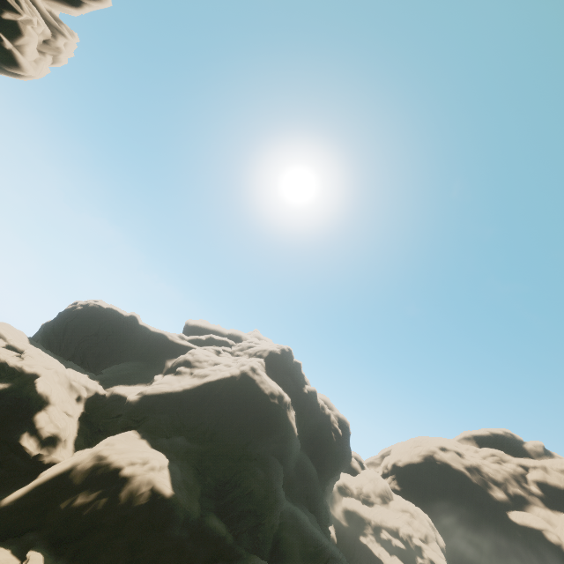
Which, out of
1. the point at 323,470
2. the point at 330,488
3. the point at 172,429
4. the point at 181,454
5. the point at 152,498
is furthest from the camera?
the point at 330,488

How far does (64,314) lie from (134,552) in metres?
44.1

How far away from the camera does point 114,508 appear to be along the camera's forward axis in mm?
22531

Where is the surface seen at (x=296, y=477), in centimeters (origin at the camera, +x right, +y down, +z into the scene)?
(240, 3227, 4662)

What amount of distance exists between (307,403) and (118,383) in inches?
1452

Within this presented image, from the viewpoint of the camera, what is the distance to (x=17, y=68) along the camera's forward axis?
22.1 meters

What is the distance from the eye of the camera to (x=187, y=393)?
38.7 meters

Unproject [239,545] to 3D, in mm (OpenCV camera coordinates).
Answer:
(-4464, 27474, 29453)

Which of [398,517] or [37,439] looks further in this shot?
[398,517]

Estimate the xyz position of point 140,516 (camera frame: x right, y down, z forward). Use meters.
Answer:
(-11.91, 19.78, 23.75)

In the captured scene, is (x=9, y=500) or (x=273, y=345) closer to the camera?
(x=9, y=500)

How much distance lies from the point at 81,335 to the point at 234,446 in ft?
111

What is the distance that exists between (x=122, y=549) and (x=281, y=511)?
23.2 meters

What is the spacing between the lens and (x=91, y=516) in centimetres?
2178

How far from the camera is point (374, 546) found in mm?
65438

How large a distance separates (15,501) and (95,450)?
18.8ft

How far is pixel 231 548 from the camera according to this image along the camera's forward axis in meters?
28.6

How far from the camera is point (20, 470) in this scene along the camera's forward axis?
25938mm

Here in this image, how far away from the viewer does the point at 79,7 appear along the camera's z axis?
2534cm

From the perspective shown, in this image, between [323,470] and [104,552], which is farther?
[323,470]

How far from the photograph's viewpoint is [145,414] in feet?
113

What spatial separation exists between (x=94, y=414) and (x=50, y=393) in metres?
9.06

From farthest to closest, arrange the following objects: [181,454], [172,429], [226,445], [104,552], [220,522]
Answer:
[226,445], [172,429], [181,454], [220,522], [104,552]
